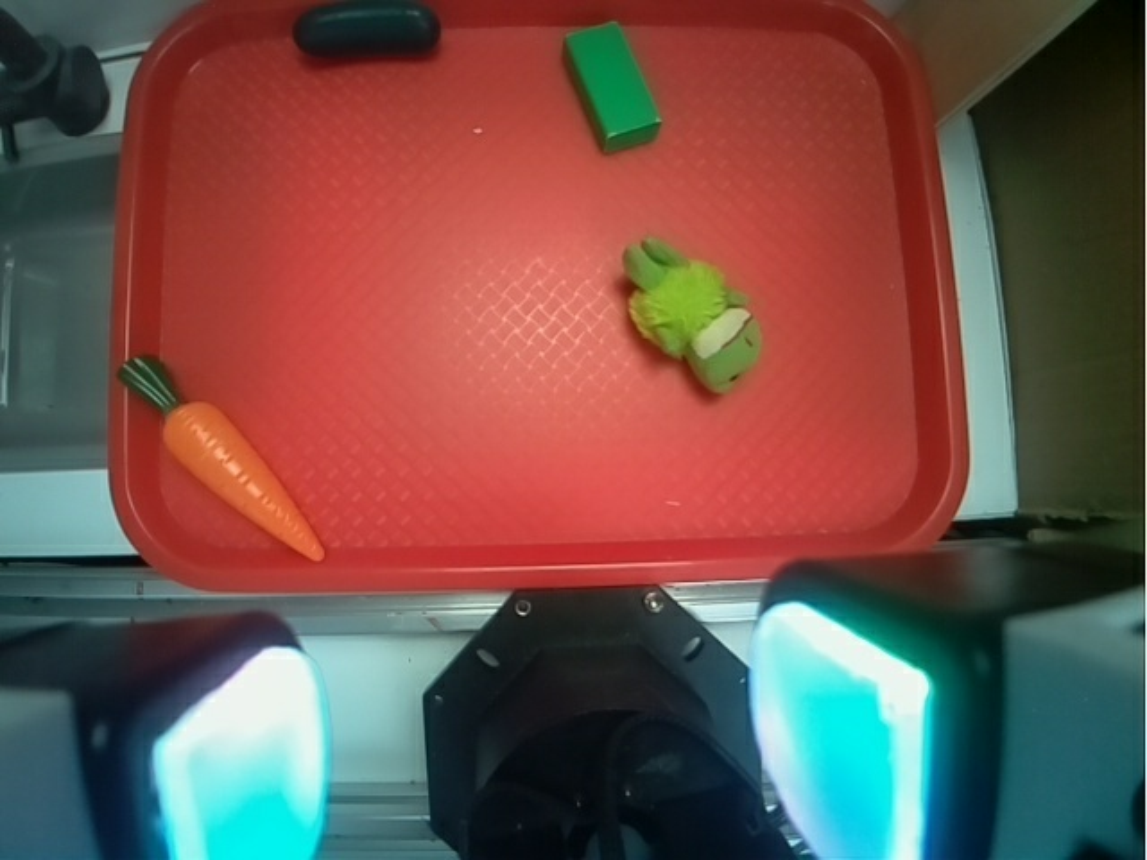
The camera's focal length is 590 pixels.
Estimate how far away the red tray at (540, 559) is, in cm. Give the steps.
True size ≈ 40.9 cm
Edge pixels: (113, 296), (954, 296)
Size in the image = 954 − 113 = 841 px
Depth = focal length × true size ÷ size in the image = 590 × 40.9 ÷ 841 = 28.7 cm
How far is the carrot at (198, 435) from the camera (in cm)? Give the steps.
True size ≈ 12.4 cm
Edge pixels: (127, 364), (322, 559)
Size in the image = √((322 − 127)² + (559 − 364)²) = 276 px
Depth = focal length × true size ÷ size in the image = 590 × 12.4 ÷ 276 = 26.5 cm
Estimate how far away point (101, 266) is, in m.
0.284
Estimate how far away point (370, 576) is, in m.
0.266
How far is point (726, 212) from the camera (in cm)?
29.1
